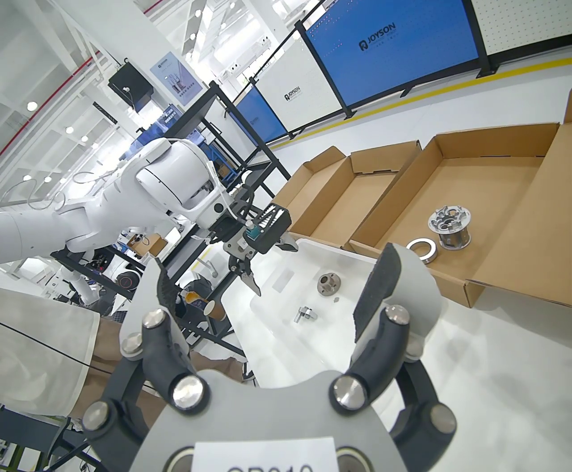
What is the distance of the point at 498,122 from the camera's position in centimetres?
102.5

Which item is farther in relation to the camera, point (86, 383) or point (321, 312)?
point (86, 383)

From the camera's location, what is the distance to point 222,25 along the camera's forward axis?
3.639 metres

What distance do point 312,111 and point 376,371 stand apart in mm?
3277

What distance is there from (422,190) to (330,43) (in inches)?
89.60

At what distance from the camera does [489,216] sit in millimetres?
339

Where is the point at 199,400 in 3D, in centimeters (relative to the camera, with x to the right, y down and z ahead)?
(-2.1, 4.2, 5.3)

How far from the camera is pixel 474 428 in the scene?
21.2 centimetres

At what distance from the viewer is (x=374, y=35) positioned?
165.2 centimetres

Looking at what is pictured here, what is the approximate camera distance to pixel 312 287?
1.671 feet

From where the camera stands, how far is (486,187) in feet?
1.215

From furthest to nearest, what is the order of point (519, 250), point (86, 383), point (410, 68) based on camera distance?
point (410, 68), point (86, 383), point (519, 250)

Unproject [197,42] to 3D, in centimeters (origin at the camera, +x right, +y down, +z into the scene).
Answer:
(-157.2, -347.8, 367.9)

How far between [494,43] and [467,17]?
0.788ft

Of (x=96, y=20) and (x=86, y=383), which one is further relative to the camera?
(x=96, y=20)

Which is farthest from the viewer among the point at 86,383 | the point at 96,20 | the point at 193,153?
the point at 96,20

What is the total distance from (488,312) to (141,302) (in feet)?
1.259

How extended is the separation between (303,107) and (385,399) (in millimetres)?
3238

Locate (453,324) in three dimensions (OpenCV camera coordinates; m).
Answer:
(0.236, 0.127, 0.288)

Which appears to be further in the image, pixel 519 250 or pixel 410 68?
pixel 410 68

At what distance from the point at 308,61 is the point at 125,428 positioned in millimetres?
2973

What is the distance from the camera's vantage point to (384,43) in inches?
65.11

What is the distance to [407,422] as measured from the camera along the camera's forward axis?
64 millimetres
